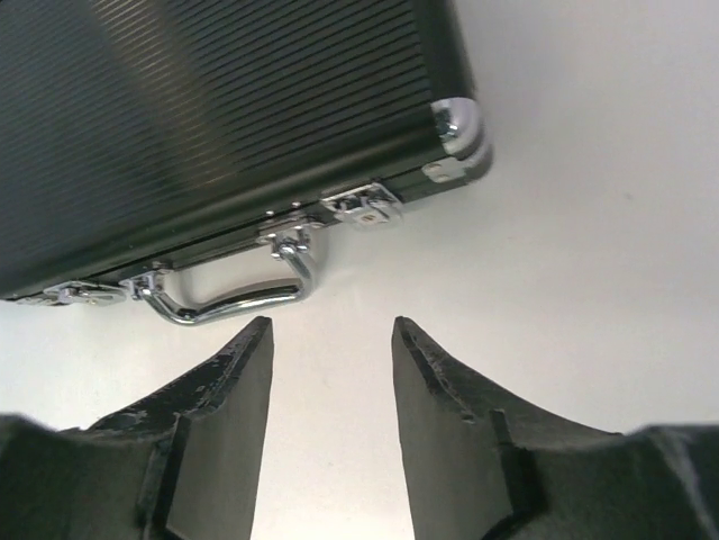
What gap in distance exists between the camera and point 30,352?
34.0cm

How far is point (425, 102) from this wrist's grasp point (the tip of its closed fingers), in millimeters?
92

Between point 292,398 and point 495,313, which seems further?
point 292,398

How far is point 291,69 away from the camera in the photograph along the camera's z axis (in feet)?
0.68

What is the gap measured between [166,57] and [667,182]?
0.785ft

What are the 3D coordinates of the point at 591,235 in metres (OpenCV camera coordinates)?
(0.102, -0.015, 0.218)

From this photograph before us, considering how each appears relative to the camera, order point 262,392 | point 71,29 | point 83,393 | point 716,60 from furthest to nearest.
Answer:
point 83,393, point 71,29, point 716,60, point 262,392

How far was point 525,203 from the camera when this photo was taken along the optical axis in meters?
0.23

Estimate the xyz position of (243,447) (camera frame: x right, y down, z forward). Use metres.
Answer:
(-0.024, 0.037, 0.100)

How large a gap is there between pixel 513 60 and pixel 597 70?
38 millimetres

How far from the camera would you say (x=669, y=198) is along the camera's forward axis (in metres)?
0.21

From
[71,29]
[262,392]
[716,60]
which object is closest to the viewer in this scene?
[262,392]

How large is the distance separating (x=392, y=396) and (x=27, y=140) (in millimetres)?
254

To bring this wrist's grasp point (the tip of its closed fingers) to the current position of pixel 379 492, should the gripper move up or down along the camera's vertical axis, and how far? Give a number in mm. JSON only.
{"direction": "down", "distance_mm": 92}

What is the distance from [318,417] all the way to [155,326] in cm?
12.5

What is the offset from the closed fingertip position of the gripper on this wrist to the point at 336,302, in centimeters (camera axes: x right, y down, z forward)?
(-0.4, 0.0, 10.9)

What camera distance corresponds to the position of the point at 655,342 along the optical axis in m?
0.20

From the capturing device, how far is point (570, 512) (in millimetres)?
47

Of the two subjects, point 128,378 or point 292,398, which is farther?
point 128,378

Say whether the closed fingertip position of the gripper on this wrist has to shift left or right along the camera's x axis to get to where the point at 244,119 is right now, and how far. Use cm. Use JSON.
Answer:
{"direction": "left", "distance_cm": 4.3}

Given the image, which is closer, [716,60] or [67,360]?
[716,60]

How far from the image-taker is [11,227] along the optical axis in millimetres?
266

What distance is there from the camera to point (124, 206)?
0.23m

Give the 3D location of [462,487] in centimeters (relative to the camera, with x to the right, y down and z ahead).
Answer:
(1.5, 3.2, 7.1)

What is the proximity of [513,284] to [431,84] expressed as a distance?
99 mm

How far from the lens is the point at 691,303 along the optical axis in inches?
7.94

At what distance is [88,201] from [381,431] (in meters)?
0.19
